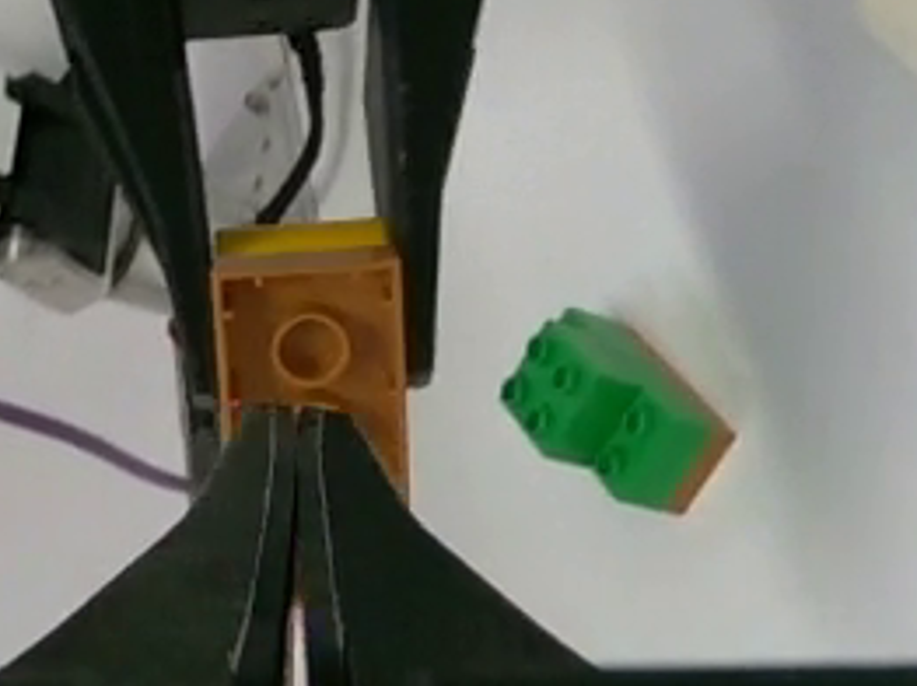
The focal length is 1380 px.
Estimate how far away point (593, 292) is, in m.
0.48
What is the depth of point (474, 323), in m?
0.53
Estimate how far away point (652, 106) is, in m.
0.48
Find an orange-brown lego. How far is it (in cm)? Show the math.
Position in the image: (309, 302)
Opposite edges: (220, 360), (405, 355)
Apparent size = √((405 − 220)² + (360 − 355)²) = 185 px
Actual size ≈ 3.2 cm
Distance = focal length × actual size ÷ apparent size = 1380 × 3.2 ÷ 185 = 23.9 cm
